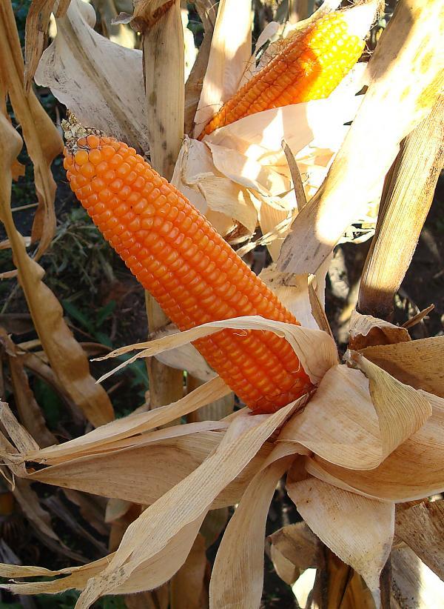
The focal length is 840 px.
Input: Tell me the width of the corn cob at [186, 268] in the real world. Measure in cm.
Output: about 4.5 cm
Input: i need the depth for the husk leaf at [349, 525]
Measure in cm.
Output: about 40.1 cm
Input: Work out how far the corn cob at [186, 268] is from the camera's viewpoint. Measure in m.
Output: about 0.430 m
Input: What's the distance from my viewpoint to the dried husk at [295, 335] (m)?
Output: about 0.419 m
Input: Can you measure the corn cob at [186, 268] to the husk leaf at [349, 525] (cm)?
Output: about 14.9 cm
